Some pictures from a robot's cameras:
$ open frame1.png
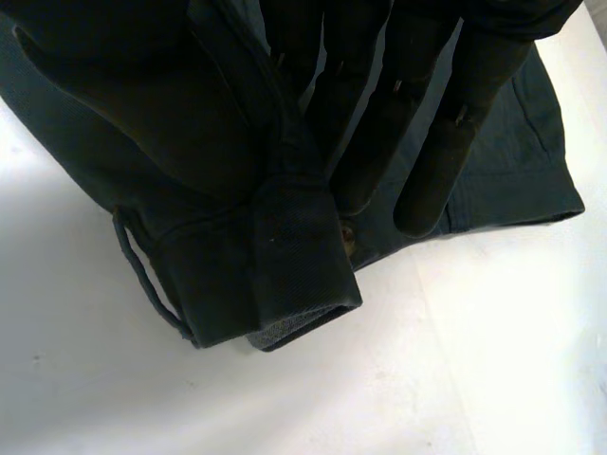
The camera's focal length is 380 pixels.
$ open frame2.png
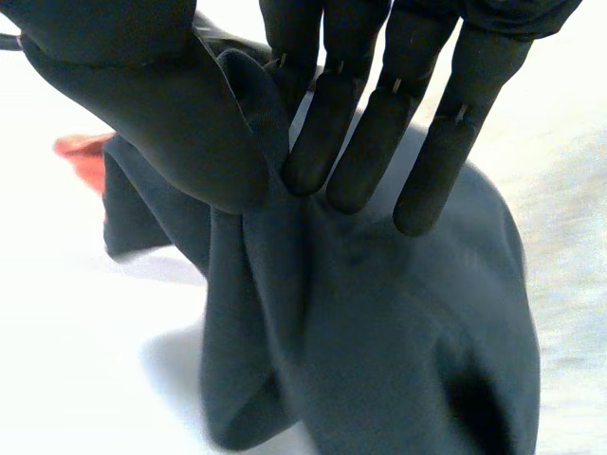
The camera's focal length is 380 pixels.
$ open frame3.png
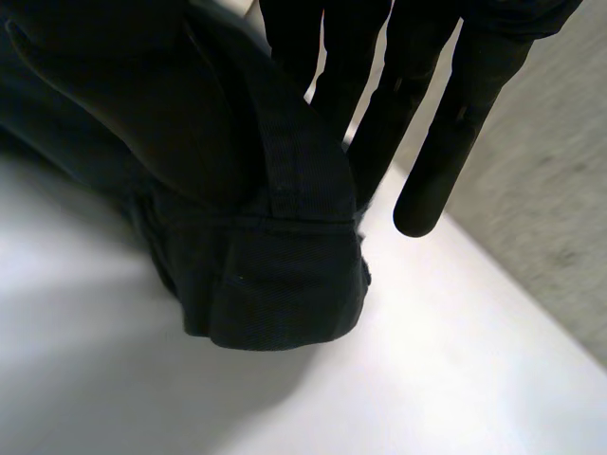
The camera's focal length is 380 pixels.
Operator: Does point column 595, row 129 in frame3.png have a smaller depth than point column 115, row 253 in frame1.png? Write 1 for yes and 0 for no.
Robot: 0
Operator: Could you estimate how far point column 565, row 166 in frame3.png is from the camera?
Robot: about 49.3 cm
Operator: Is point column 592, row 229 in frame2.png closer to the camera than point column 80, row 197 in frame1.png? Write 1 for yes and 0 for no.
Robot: 0
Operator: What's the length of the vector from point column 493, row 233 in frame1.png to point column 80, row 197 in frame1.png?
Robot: about 25.7 cm
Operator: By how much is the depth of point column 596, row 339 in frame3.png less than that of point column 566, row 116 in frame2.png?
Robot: 8.2 cm
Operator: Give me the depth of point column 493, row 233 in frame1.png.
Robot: about 26.8 cm
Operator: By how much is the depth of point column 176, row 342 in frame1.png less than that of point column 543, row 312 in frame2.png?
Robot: 36.7 cm
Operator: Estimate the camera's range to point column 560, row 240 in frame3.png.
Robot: about 49.9 cm
